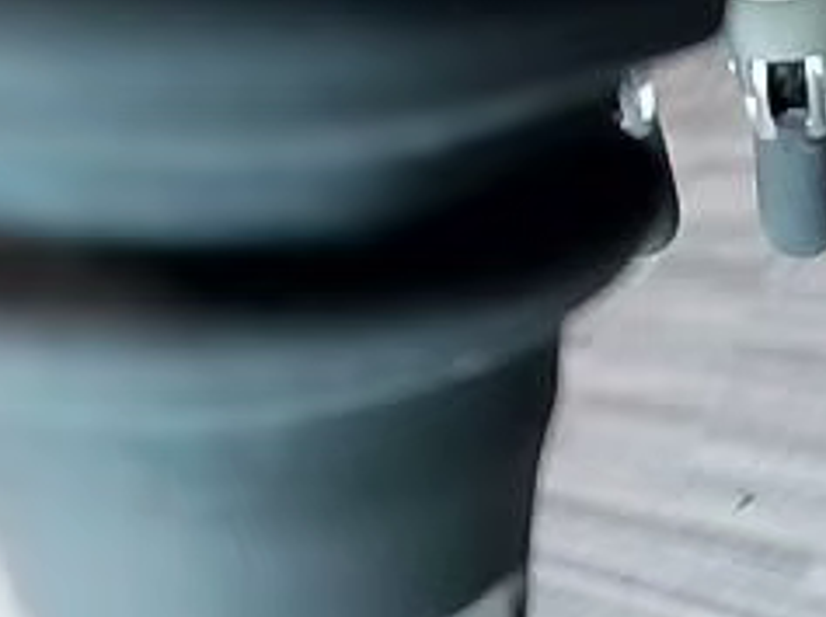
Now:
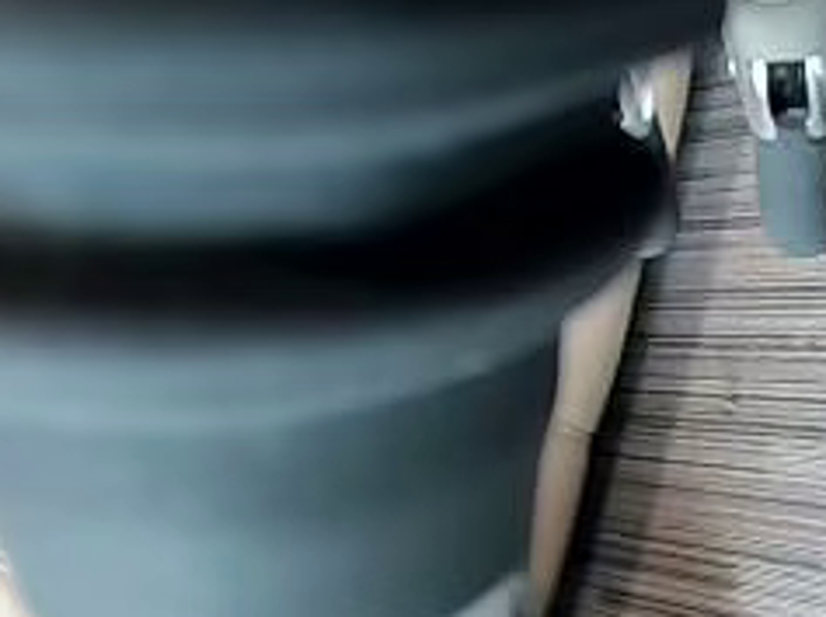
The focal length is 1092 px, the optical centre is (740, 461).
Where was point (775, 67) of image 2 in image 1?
on the gripper
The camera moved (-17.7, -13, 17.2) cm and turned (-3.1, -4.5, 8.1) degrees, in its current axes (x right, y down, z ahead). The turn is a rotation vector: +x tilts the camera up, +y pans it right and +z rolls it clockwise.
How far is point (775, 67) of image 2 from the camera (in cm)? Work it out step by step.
Same point in image 1: it moves with the camera, so can't triangulate
Estimated depth ~ 14.2 cm
